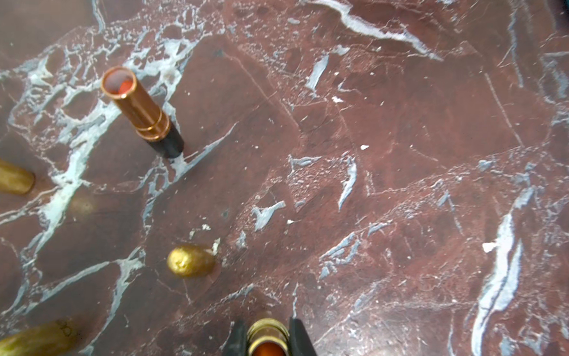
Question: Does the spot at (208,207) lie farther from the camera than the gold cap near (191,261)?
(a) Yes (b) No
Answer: a

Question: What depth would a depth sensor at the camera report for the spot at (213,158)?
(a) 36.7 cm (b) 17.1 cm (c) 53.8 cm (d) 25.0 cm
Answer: b

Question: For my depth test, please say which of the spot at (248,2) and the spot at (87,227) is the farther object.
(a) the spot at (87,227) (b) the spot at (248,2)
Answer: b

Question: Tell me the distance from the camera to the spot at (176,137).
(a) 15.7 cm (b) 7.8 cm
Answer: a

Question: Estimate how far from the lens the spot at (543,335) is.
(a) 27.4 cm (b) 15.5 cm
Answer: b

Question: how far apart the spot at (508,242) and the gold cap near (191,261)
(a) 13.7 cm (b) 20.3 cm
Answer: b

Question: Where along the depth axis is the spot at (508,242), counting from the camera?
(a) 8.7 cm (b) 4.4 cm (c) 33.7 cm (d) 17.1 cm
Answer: d

